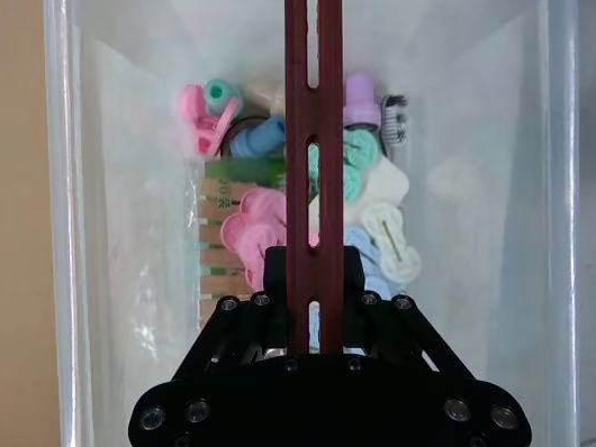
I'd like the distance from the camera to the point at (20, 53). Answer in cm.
It's 33.9 cm away.
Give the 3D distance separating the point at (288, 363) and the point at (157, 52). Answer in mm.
approx 220 mm
